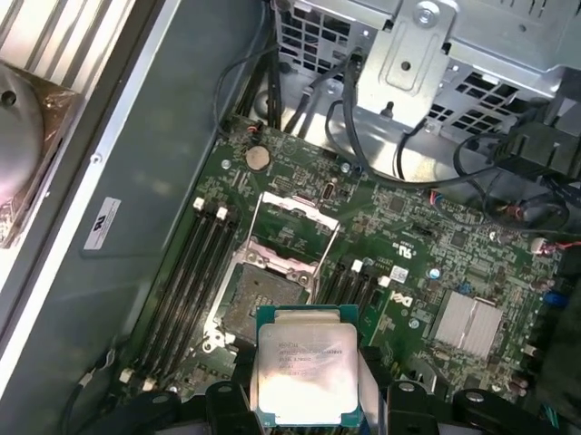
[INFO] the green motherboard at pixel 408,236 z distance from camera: 11.8 in
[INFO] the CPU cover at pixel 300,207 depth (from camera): 11.9 in
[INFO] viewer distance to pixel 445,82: 10.0 in
